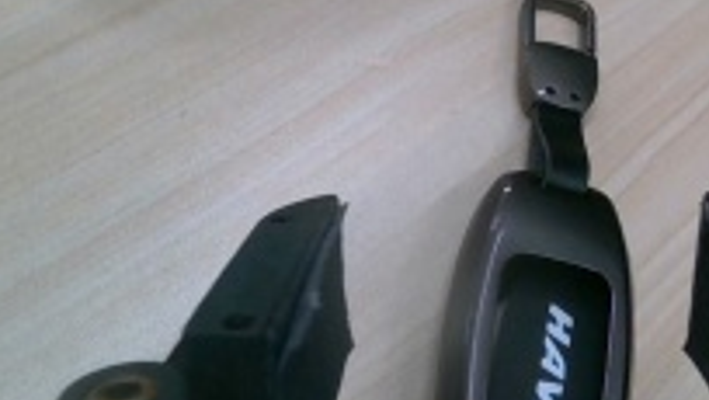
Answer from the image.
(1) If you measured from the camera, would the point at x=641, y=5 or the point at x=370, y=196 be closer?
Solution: The point at x=370, y=196
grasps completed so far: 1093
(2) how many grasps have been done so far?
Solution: 1093 grasps
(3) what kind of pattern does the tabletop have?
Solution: it has a streaky wood grain pattern.
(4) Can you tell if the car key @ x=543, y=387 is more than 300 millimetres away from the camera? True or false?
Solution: False
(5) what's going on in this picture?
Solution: a car key fob with a short strap and metal clip lies on a table, with dark gripper parts in view at the edges.
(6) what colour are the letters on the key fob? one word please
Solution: white
